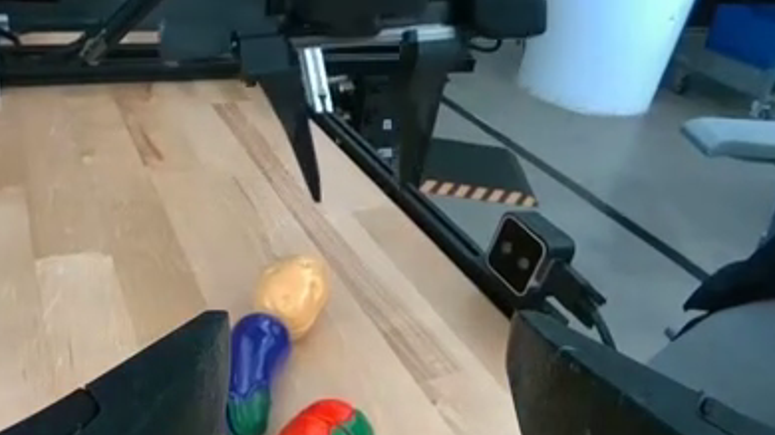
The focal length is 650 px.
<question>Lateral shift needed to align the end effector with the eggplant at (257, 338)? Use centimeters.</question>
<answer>3.8cm left.</answer>
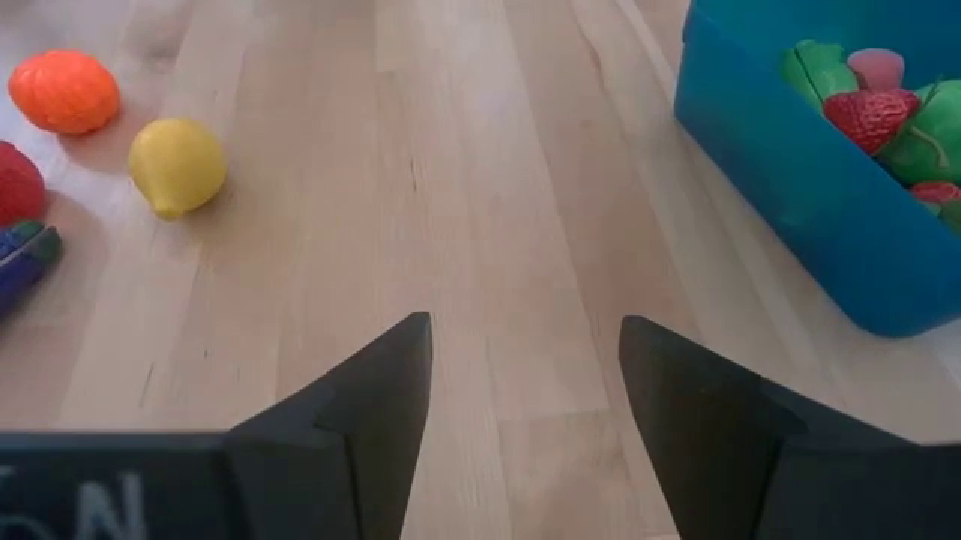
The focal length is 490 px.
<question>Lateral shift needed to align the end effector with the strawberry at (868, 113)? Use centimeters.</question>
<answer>16.5cm right.</answer>
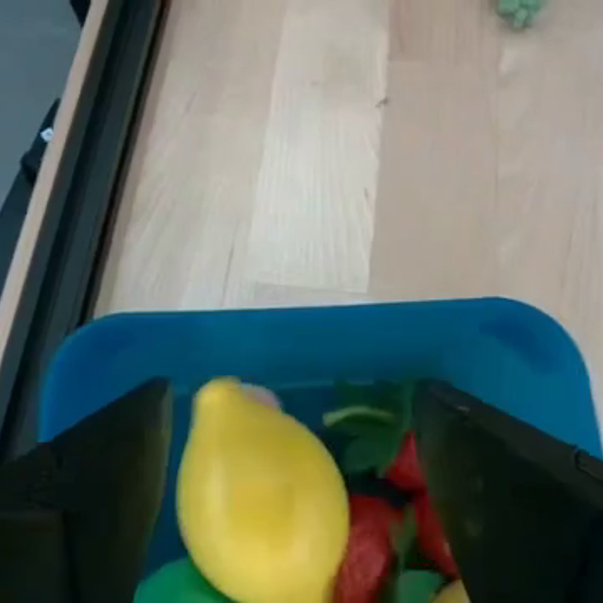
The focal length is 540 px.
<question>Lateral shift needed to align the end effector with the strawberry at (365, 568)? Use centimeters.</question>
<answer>2.2cm right.</answer>
